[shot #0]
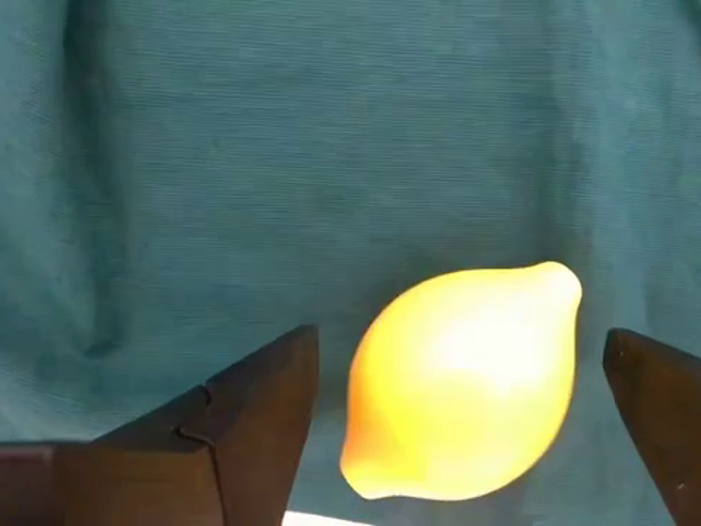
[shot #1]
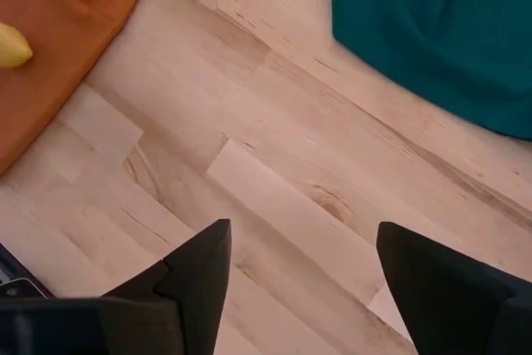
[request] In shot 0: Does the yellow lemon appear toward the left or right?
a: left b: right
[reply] b
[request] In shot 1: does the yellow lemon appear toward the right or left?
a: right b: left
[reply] b
